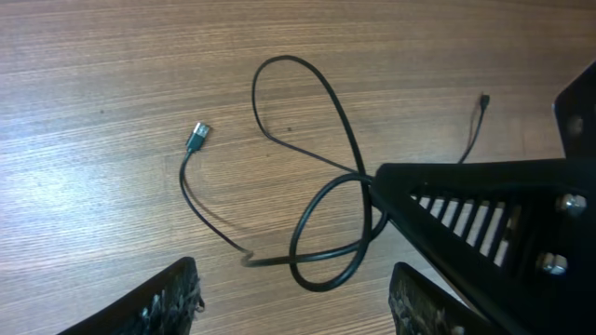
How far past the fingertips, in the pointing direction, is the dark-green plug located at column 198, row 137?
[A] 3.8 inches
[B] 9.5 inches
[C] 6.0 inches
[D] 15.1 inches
B

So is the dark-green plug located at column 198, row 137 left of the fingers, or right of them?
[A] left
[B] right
A

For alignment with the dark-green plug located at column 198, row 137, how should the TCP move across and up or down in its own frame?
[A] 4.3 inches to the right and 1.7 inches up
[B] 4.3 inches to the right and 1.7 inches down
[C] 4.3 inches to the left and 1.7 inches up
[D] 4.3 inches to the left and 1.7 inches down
D

